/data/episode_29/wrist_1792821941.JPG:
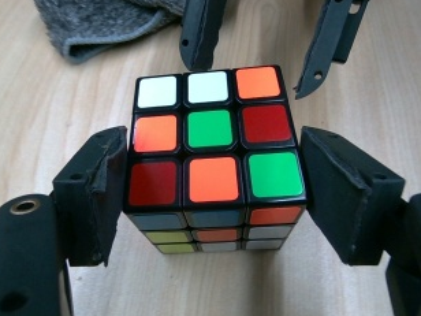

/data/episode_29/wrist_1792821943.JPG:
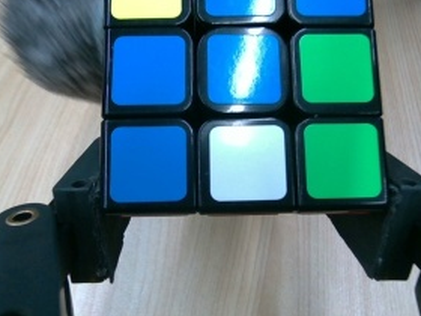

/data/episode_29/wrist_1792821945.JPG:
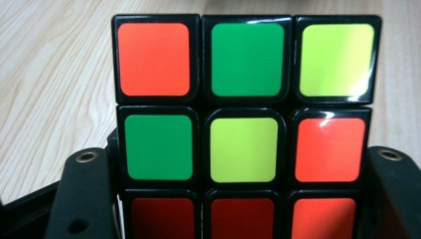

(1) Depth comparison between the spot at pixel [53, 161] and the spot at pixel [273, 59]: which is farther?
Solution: the spot at pixel [53, 161]
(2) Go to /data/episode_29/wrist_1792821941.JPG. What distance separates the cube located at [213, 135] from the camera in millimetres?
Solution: about 91mm
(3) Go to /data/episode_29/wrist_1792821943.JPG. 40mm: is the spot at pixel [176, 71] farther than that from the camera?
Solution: yes
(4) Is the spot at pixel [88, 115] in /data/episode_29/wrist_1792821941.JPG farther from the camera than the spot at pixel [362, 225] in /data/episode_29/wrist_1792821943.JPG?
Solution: yes
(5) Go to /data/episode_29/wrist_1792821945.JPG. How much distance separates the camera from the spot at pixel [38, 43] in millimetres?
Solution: about 190mm
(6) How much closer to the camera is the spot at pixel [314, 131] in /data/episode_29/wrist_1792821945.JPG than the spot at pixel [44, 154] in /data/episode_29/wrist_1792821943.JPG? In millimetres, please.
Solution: 167mm
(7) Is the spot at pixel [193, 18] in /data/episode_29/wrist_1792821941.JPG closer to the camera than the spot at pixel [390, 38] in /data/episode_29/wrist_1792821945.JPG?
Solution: yes
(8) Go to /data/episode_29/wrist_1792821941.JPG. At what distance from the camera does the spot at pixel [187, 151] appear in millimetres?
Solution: about 89mm
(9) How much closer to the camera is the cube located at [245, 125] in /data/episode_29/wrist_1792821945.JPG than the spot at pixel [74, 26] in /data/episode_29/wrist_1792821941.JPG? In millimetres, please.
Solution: 137mm
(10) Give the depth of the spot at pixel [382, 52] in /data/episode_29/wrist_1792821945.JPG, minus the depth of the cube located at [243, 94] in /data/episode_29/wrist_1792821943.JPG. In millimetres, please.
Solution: 86mm
